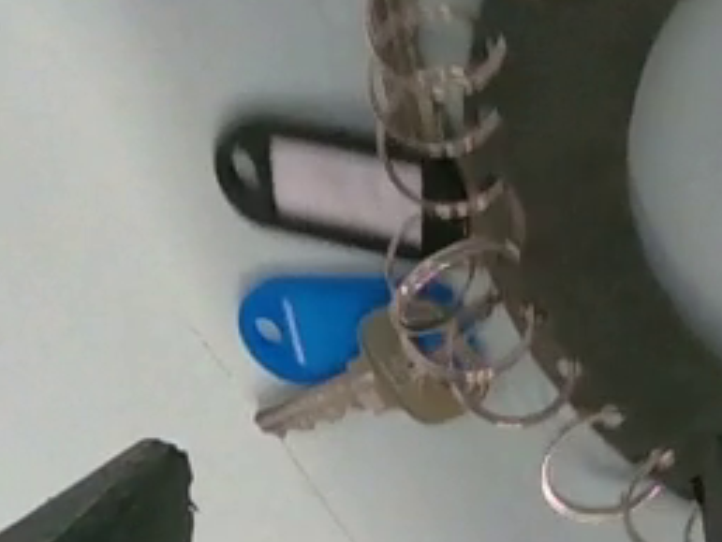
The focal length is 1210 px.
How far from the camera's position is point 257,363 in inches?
9.53

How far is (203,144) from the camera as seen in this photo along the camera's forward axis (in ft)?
0.74

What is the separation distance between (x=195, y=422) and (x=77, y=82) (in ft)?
0.24

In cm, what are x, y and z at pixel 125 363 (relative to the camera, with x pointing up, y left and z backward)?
(-2.0, 4.9, -25.8)

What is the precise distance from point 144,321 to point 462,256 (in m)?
0.07

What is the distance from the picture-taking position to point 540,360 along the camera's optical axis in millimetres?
212

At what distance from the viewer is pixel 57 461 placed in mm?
282

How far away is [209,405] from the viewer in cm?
25.3

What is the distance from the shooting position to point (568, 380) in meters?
0.21

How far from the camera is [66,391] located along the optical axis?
0.27 meters

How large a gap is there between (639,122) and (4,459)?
0.579 ft

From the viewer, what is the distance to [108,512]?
0.11 metres

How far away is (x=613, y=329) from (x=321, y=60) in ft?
0.22

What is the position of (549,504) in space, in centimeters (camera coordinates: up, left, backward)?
(-4.4, -3.6, -22.6)

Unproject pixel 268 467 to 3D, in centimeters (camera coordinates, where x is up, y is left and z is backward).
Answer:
(-4.1, 1.9, -25.4)

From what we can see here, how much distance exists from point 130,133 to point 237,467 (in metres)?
0.07

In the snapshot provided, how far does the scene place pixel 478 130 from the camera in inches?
7.75
